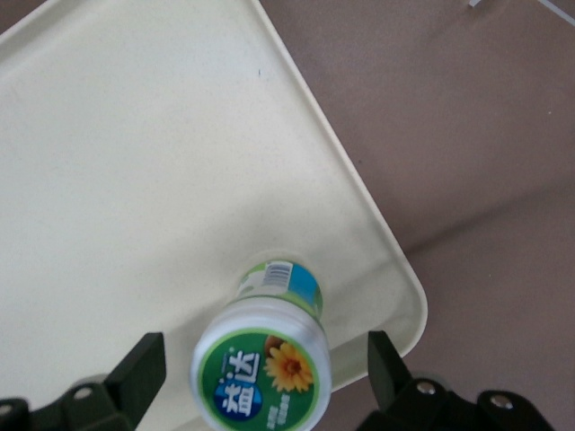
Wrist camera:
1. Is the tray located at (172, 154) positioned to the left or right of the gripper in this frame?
left
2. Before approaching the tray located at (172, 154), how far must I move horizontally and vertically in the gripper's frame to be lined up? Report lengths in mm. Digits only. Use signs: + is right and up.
-58, 82
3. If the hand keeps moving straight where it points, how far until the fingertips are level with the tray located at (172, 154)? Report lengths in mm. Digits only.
52
